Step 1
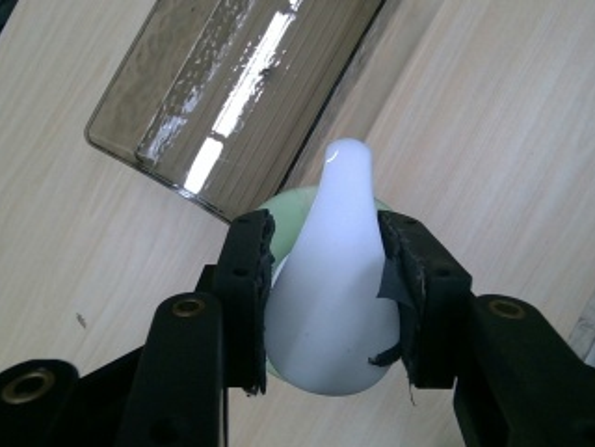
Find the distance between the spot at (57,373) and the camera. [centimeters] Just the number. 5.8
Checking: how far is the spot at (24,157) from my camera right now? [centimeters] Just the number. 39.1
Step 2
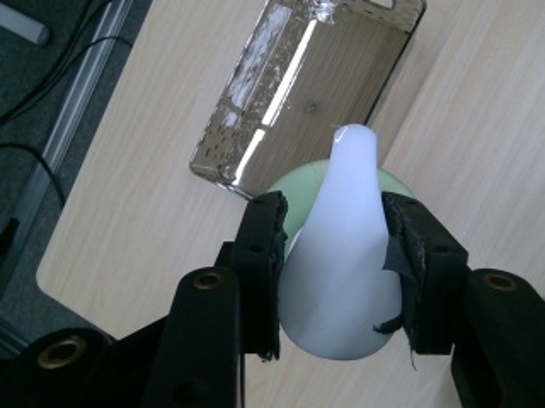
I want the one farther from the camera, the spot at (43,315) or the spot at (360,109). spot at (43,315)
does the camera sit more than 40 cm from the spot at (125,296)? Yes.
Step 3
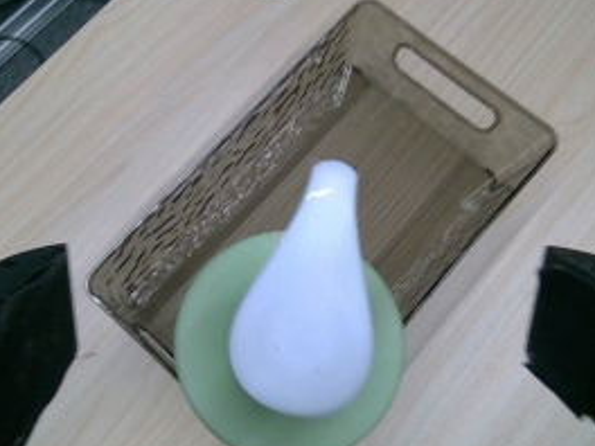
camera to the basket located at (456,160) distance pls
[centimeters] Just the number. 38.7
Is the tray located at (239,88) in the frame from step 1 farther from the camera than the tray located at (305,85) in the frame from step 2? No.
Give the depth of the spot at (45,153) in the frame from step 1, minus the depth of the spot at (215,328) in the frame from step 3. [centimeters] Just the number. 24.0
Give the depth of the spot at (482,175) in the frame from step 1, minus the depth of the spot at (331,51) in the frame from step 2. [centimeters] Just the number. -9.8
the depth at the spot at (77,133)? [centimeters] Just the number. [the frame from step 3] 38.1
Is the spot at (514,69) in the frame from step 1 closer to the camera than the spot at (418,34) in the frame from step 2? Yes.
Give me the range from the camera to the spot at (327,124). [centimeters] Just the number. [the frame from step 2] 45.3
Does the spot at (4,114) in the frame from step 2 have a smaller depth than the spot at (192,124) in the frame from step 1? No.
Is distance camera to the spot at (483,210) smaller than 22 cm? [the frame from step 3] No.
